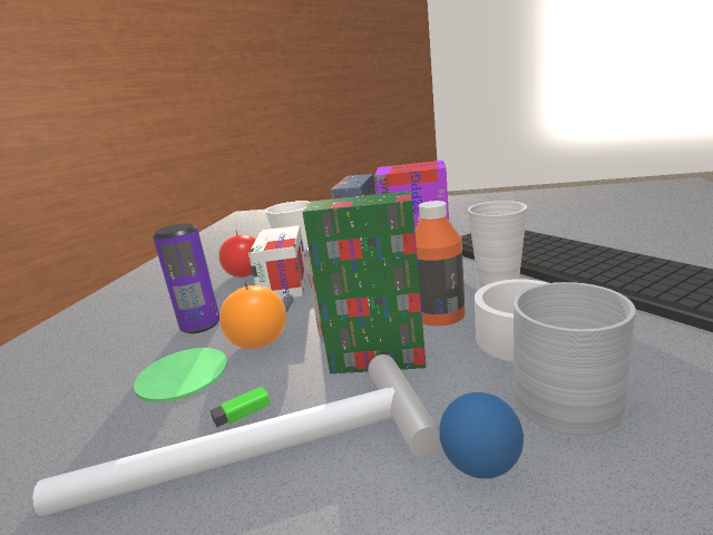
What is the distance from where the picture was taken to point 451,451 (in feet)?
1.01

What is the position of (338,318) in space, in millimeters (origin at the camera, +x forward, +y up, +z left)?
(442, -49, 18)

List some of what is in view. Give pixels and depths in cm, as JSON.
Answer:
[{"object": "box", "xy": [367, 280], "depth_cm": 42.6}, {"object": "keyboard", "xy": [621, 273], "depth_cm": 56.3}, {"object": "mug", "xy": [572, 361], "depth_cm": 32.7}, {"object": "cup", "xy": [497, 240], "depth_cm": 55.0}]

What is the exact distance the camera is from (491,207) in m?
0.60

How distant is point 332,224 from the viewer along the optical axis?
409 millimetres

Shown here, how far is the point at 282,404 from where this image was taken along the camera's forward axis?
43.0cm

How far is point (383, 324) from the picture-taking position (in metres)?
0.44

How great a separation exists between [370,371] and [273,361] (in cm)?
12.5

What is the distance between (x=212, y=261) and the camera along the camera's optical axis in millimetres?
871

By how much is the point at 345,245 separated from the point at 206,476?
0.714 ft

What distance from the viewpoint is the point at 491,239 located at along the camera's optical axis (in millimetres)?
551

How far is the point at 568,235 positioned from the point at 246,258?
0.53 m

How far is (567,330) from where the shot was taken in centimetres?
32.0

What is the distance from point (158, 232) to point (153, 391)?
0.19 m

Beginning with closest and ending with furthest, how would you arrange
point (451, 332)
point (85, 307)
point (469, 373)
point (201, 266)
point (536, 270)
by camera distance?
point (469, 373) → point (451, 332) → point (201, 266) → point (536, 270) → point (85, 307)

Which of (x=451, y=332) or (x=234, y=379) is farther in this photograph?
(x=451, y=332)

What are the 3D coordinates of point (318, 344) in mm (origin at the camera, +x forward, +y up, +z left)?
(525, -88, 44)

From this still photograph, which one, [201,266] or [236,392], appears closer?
[236,392]
